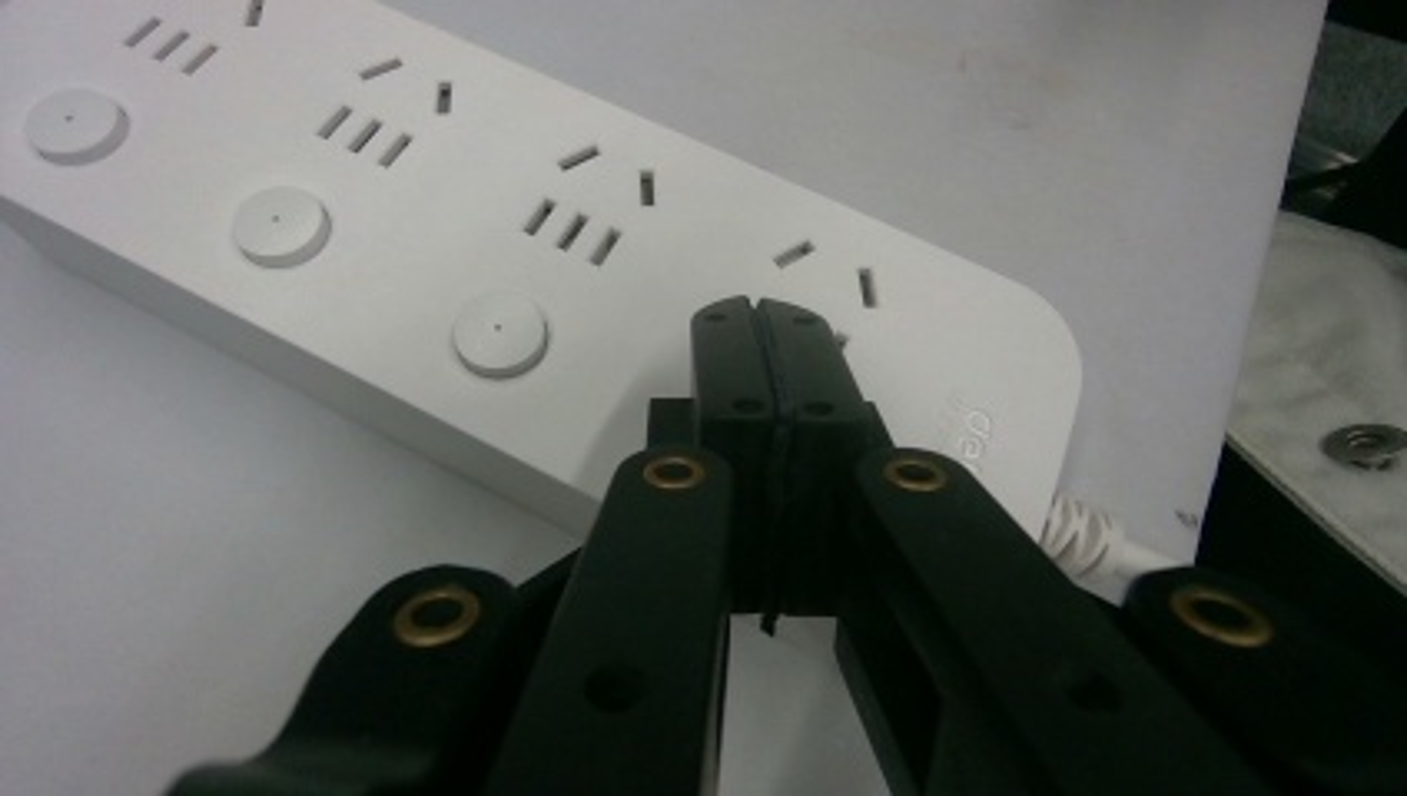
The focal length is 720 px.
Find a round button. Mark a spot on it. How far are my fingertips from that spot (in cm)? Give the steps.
Where the fingertips would meet: pixel (735, 367), depth ≈ 10.8 cm
Round button: pixel (280, 220), depth ≈ 11.8 cm
Forward = object depth − fingertip depth = 11.8 − 10.8 = 1.0 cm
Right of the fingertips ≈ -7.5 cm
Down from the fingertips ≈ -2.5 cm
Distance = √(forward² + right² + down²) = √(1.0² + (-7.5)² + (-2.5)²) = 8.0 cm
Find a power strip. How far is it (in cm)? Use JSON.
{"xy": [426, 230], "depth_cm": 12.1}
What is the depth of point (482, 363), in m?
0.111
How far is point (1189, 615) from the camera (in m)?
0.062
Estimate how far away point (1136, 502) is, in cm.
14.5
